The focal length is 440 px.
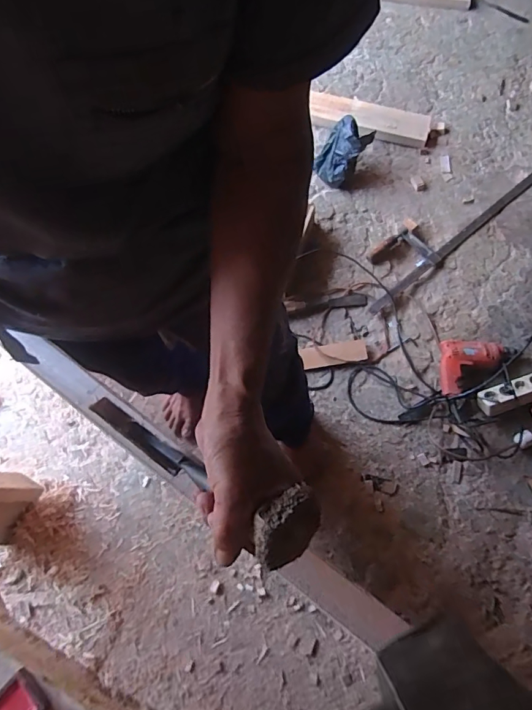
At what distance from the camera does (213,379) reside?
0.380 meters

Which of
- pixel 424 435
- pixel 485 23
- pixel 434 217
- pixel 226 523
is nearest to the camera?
pixel 226 523

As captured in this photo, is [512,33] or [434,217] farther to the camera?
[512,33]

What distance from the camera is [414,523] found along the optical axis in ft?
3.644

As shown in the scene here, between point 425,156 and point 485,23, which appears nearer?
point 425,156

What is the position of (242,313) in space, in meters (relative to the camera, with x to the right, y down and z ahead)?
(-0.018, -0.036, 0.363)

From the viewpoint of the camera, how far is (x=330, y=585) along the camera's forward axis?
1.357 feet

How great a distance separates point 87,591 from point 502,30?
231.9cm

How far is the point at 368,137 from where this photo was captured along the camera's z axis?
131.5cm

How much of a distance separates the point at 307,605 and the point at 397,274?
35.08 inches

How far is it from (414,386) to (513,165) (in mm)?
873

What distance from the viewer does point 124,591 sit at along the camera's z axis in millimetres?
1106

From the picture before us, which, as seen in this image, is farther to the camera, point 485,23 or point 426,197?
point 485,23

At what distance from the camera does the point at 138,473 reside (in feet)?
3.905

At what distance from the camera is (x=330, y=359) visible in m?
1.246

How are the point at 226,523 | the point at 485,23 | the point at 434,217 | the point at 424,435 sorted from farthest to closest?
the point at 485,23
the point at 434,217
the point at 424,435
the point at 226,523

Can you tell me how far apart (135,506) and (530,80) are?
1.937 meters

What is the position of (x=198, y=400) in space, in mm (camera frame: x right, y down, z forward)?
(-175, 113, 1220)

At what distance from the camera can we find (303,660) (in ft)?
3.406

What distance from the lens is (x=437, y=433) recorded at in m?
1.150

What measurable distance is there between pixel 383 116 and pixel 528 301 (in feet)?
2.536

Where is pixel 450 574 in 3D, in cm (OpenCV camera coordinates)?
(43.3, 50.0, 106.8)

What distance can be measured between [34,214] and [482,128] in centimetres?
167.2
